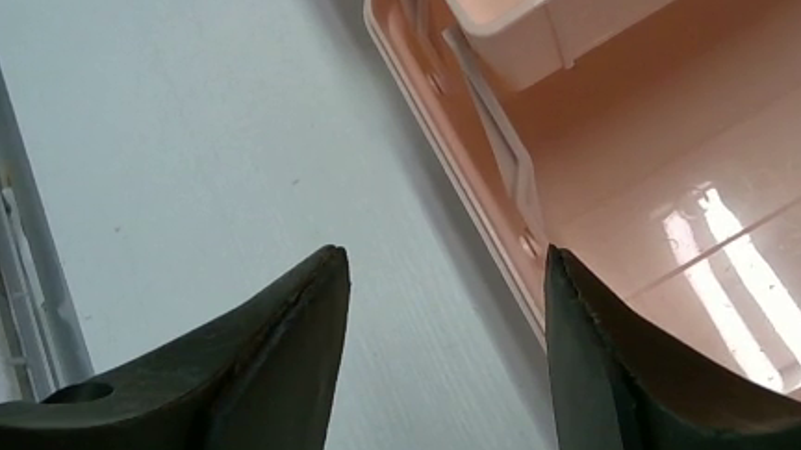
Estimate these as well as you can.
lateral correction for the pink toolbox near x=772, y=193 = right
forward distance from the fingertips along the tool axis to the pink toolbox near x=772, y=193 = 0.110 meters
